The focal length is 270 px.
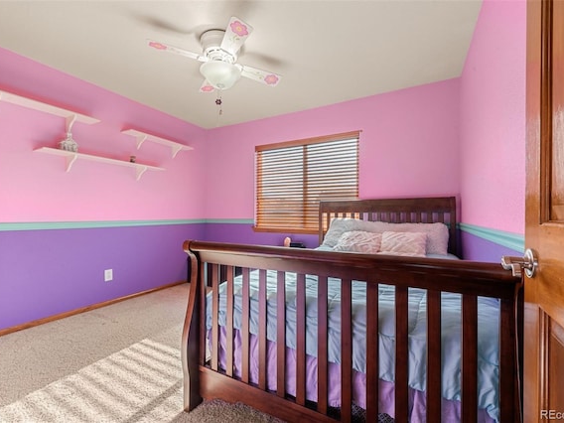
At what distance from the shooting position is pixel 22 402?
1.46 meters

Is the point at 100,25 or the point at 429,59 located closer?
the point at 100,25

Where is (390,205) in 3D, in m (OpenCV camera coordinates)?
(1.10, -0.07, 2.73)

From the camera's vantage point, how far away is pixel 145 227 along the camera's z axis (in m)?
3.31

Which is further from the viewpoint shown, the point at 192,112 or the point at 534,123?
the point at 192,112

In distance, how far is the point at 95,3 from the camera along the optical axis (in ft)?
5.45

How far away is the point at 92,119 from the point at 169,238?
1.62 metres

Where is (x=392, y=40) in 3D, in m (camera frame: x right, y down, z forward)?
(0.81, -1.25, 1.96)

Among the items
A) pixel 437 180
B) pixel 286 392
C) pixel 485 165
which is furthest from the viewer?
pixel 437 180

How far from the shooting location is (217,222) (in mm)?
4031

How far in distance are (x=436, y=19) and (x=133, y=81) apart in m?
2.59

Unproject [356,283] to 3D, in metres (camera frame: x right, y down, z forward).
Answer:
(0.40, 0.38, 1.42)

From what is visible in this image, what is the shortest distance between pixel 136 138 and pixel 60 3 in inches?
62.1

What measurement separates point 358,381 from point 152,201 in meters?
3.10

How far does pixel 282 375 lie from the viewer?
46.6 inches

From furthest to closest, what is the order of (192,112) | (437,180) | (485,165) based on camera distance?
(192,112), (437,180), (485,165)

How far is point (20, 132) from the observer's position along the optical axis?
2.31m

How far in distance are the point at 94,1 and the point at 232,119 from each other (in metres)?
2.08

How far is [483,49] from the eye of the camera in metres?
1.63

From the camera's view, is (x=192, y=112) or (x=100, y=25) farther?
(x=192, y=112)

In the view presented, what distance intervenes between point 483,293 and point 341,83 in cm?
237

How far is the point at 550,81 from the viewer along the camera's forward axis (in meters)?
0.60

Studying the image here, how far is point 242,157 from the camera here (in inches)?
150
